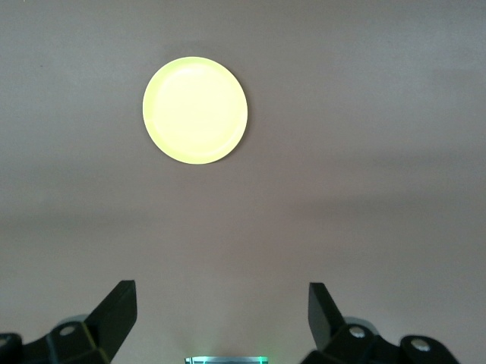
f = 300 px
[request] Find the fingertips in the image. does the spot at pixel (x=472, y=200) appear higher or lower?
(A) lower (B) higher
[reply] (B) higher
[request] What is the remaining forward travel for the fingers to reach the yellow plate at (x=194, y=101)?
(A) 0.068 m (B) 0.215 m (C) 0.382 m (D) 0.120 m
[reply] (C) 0.382 m
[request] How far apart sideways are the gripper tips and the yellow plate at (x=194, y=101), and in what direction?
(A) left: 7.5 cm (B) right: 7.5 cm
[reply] (A) left: 7.5 cm
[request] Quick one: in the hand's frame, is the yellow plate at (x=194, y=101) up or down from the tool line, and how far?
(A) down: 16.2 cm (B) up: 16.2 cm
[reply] (B) up: 16.2 cm
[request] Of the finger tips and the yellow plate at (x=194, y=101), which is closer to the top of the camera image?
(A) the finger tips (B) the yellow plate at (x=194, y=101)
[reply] (B) the yellow plate at (x=194, y=101)
